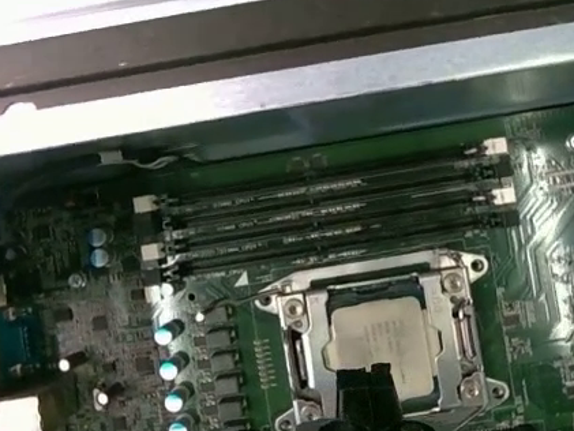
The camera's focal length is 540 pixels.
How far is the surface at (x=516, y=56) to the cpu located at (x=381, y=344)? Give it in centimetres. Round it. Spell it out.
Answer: seventeen centimetres
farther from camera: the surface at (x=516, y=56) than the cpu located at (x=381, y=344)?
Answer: no
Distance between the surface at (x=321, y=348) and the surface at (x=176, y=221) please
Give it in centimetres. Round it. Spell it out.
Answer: eight centimetres
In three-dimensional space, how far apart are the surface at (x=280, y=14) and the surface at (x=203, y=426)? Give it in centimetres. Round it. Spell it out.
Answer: twenty centimetres
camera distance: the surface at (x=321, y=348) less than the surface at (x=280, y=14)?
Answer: no
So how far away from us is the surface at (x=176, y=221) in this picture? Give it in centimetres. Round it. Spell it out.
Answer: twenty-four centimetres
